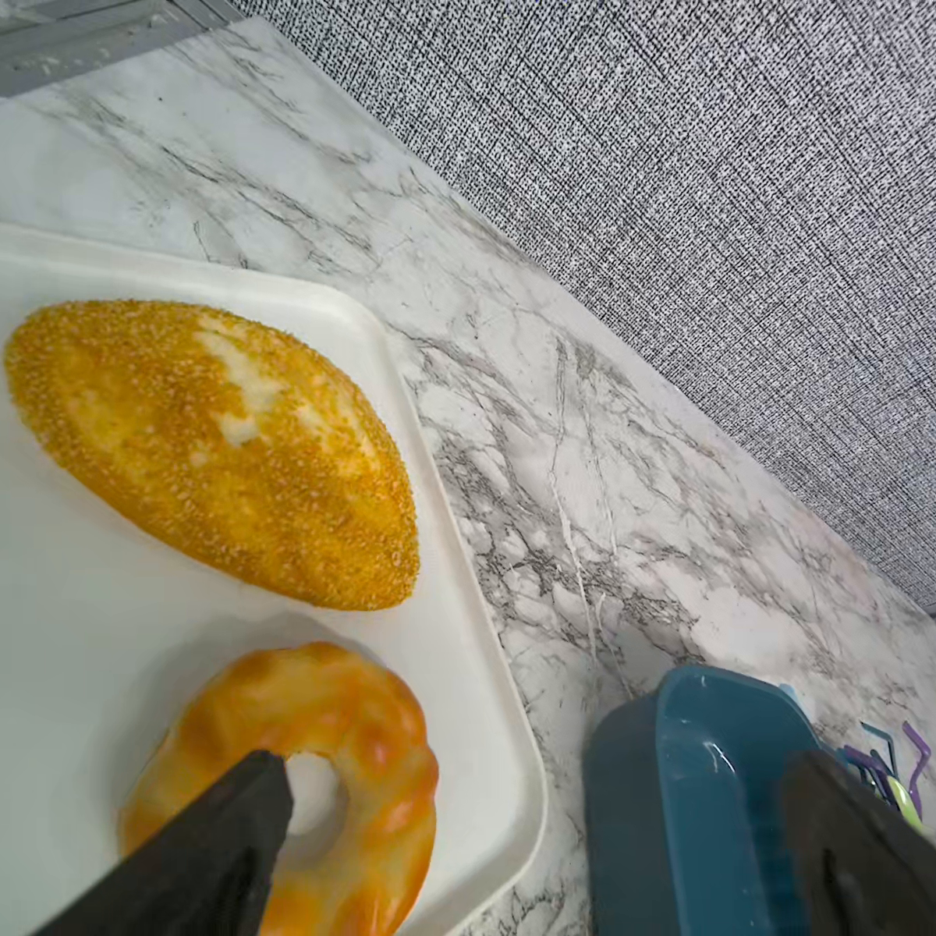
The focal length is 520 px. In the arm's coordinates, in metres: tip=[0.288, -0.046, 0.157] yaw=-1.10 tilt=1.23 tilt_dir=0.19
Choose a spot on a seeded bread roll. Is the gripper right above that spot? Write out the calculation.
Seeded bread roll: at (217, 455)
Where the gripper would land: (271, 841)
Error right in the picture ≈ -0.064 m
Error up in the picture ≈ 0.102 m
Picture right, in the arm's axes = (cos(yaw), sin(yaw)) = (cos(-1.10), sin(-1.10)) = (0.454, -0.891)
Picture up, in the arm's axes = (-sin(yaw), cos(yaw)) = (0.891, 0.454)
Move = error right × picture right + error up × picture up = -0.064 × (0.454, -0.891) + 0.102 × (0.891, 0.454) = (0.062, 0.103) m
Target = tip + move = (0.288, -0.046) + (0.062, 0.103) = (0.350, 0.057) m
Distance to move = √(0.062² + 0.103²) = 0.120 m
Lined up (within 0.02 m)? 0.120 ≥ 0.02, so no
